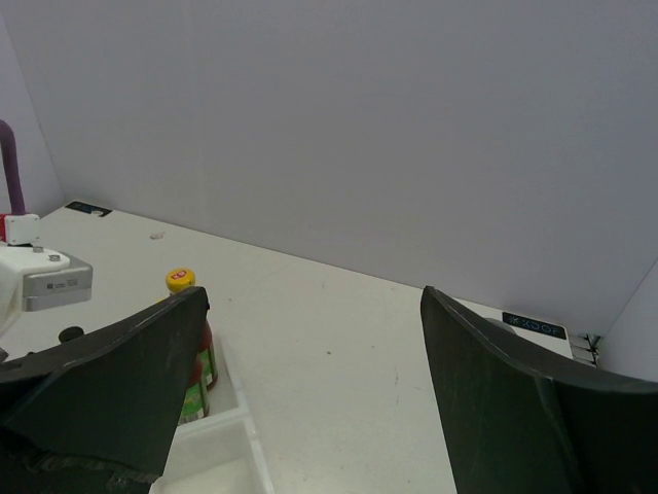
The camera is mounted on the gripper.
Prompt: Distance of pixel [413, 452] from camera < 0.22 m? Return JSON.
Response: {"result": false}

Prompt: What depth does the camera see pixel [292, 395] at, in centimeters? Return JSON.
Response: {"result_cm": 57.4}

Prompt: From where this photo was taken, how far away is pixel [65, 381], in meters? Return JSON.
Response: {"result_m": 0.072}

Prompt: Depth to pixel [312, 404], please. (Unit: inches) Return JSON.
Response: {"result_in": 22.2}

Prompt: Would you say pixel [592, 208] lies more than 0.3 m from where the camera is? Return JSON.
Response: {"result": true}

